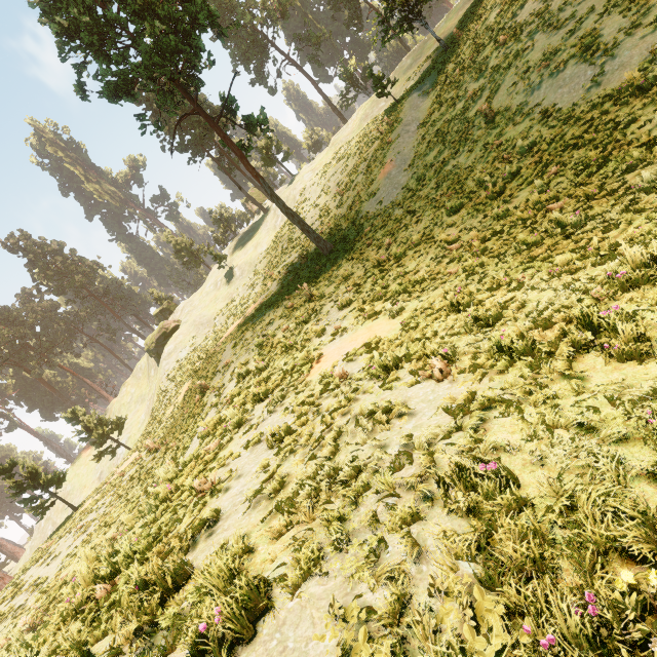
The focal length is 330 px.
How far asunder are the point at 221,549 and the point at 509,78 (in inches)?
769

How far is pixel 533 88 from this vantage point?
12.9m

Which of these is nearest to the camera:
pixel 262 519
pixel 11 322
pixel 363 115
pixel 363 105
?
pixel 262 519

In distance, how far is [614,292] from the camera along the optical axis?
473cm

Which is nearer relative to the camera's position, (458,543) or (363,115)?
(458,543)

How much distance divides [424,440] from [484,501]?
1.03m

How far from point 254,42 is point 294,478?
6427cm

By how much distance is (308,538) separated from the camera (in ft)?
10.3

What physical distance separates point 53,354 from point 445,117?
7348cm

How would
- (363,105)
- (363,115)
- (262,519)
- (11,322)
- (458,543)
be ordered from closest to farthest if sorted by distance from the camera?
(458,543) < (262,519) < (363,115) < (363,105) < (11,322)

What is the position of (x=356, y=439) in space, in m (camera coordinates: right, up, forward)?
(0.40, -1.56, 4.61)

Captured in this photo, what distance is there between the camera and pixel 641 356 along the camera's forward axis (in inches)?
139

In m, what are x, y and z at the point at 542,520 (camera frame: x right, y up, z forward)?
(1.55, -1.40, 2.38)

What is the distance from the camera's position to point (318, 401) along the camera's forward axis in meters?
6.76

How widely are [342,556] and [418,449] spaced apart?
4.55 feet

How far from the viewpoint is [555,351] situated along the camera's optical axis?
4254 millimetres

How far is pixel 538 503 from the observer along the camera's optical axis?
2469mm

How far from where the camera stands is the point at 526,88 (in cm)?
1324

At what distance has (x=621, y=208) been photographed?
650 centimetres

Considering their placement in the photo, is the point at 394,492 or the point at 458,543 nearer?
the point at 458,543

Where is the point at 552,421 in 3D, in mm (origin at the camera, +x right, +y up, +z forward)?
(2172, -900, 3182)

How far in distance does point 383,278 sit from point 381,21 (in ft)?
78.4

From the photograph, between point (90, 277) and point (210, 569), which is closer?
point (210, 569)
